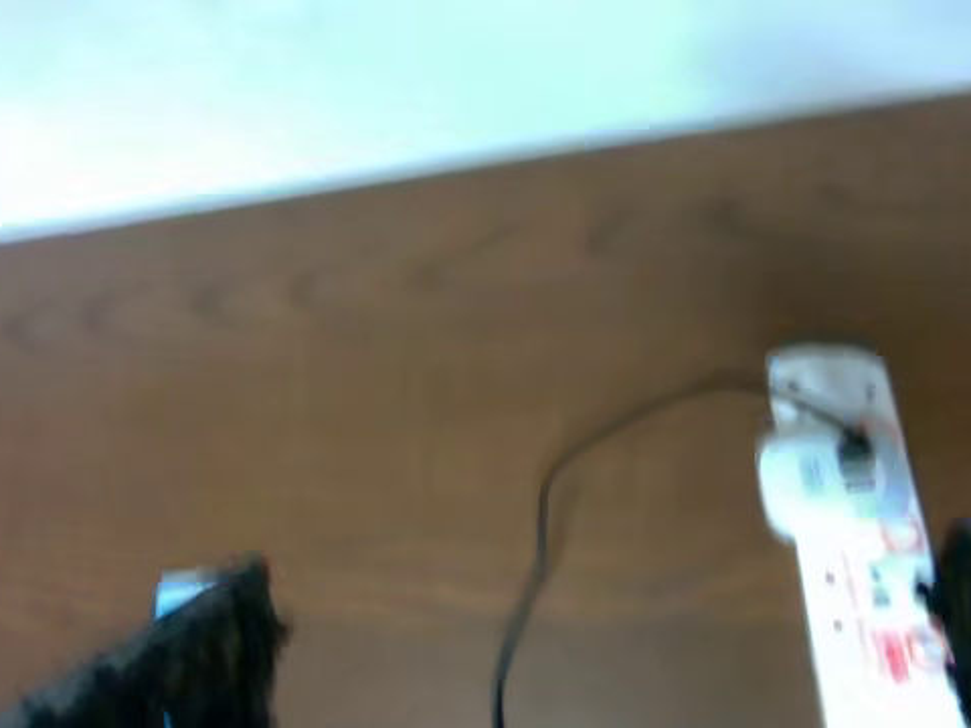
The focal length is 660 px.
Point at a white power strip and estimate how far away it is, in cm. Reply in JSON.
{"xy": [842, 508], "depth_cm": 31.2}
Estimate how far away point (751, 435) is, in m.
0.397
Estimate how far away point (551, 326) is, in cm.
45.9
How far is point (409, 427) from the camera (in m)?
0.448
